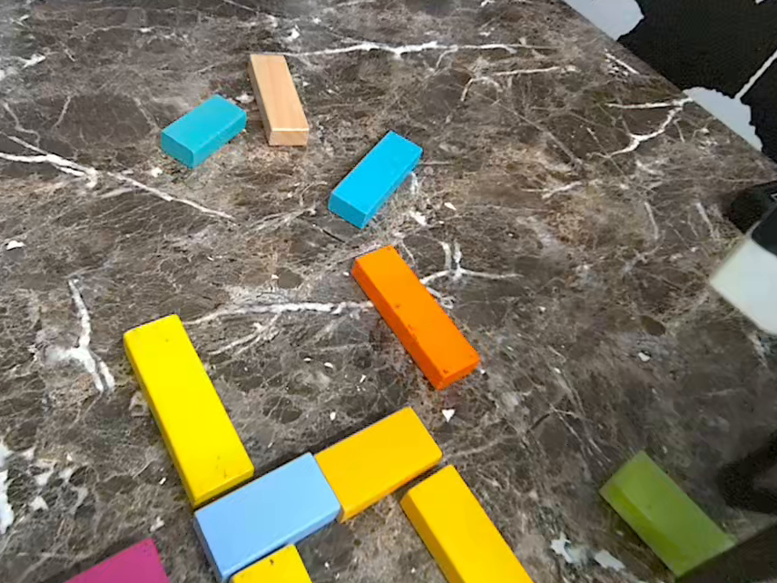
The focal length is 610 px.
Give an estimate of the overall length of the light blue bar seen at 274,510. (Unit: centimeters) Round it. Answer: 6 centimetres
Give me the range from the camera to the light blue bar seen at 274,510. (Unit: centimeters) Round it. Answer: 27 centimetres
